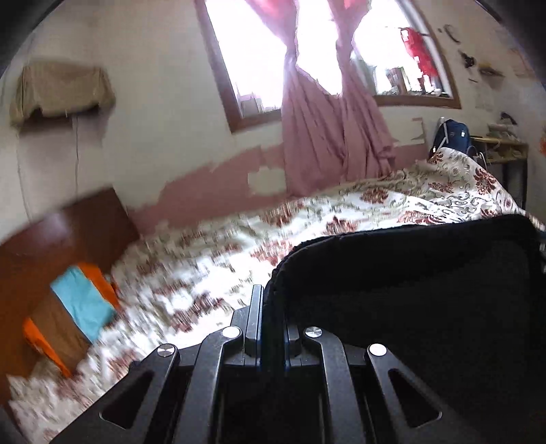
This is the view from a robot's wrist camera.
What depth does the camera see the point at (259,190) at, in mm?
Its depth is about 1202 millimeters.
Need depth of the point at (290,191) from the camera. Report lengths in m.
Roughly 1.18 meters.
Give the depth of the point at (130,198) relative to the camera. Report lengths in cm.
Around 120 centimeters.
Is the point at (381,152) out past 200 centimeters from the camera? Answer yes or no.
No
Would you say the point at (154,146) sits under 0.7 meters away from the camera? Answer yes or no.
No
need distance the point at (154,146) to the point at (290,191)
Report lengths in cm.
89 centimeters or so.
